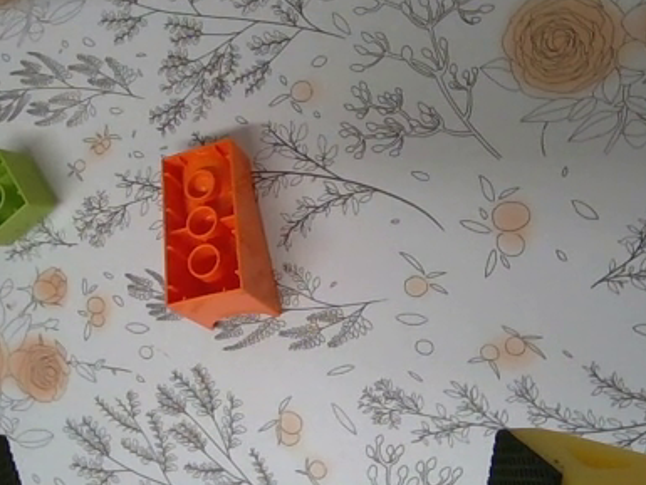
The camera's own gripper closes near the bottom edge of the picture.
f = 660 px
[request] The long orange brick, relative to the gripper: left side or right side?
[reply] Left.
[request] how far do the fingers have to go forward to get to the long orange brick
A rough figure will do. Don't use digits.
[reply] Fifteen centimetres.
